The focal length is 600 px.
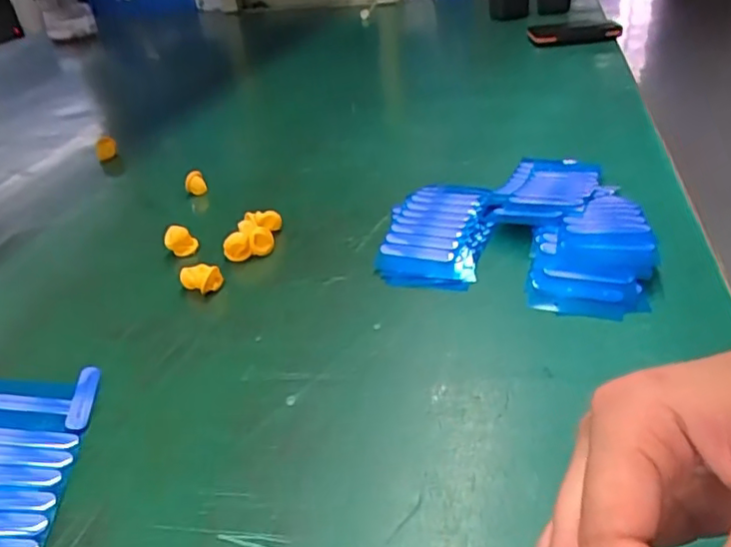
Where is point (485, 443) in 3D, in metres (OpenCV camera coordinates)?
(0.057, 0.081, 0.283)

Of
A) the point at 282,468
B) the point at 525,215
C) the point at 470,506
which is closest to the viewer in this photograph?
the point at 470,506

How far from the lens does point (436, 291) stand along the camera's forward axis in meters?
0.388

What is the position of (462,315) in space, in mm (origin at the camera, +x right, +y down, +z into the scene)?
(59, 26, 366)

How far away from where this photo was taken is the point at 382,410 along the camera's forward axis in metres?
0.306

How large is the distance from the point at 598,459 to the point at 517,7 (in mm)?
1014

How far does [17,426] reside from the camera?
0.300 meters

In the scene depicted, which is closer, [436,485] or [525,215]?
[436,485]

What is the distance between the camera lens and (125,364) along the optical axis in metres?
0.355

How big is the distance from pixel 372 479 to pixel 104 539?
0.386ft

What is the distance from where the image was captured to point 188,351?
358 millimetres

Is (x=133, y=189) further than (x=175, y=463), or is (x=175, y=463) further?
(x=133, y=189)

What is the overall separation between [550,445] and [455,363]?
0.070m

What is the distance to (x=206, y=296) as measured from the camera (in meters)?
0.400

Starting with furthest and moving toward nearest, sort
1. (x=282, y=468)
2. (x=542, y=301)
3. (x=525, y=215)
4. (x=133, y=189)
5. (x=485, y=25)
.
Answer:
(x=485, y=25) → (x=133, y=189) → (x=525, y=215) → (x=542, y=301) → (x=282, y=468)

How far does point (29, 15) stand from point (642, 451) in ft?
8.723

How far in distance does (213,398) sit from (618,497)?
228 mm

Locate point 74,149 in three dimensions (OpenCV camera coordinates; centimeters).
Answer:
(-31.2, -13.3, 64.3)

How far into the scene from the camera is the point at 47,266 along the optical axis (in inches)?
17.91

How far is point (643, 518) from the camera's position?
150mm

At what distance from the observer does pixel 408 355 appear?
33.8cm

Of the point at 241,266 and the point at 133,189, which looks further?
the point at 133,189

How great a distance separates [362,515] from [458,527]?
4.1 centimetres
